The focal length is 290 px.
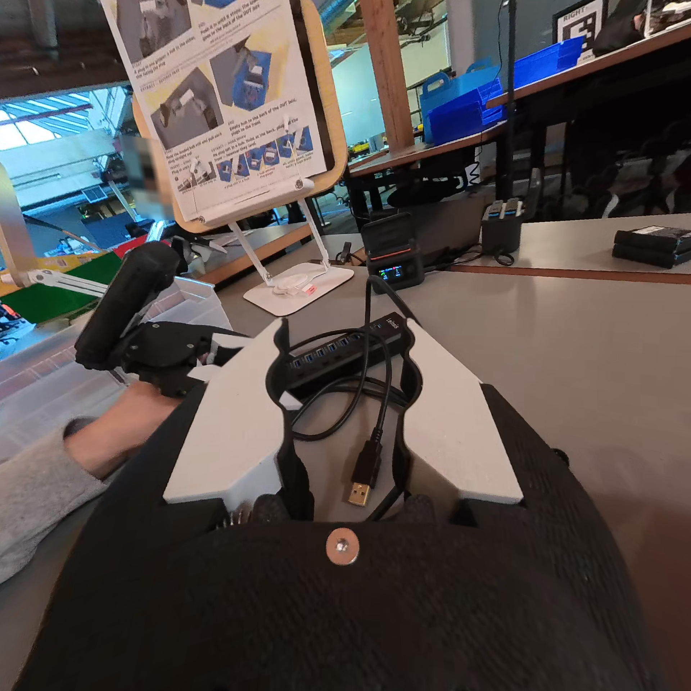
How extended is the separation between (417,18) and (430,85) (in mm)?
5065

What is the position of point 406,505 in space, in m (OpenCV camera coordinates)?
(0.013, 0.033, 0.060)

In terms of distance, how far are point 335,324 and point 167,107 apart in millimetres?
444

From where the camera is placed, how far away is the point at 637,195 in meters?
1.667

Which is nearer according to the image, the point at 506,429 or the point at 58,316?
the point at 506,429

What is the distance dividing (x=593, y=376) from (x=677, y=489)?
8.5 centimetres

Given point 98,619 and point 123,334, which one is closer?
point 98,619

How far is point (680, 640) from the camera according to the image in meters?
0.110

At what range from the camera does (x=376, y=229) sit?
1.409 ft

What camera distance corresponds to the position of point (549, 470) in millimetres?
66

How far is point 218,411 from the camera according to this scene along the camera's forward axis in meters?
0.083

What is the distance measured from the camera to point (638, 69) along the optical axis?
3.304 ft

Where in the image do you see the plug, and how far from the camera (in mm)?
(364,473), 197 mm

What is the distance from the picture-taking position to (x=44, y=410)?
0.943ft

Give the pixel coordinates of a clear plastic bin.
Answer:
(194, 303)

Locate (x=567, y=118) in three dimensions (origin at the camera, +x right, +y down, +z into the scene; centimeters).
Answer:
(101.7, -104.1, 132.9)

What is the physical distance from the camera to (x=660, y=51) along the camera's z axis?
0.949m

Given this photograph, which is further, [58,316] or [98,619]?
[58,316]

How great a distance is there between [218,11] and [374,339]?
50.7 centimetres
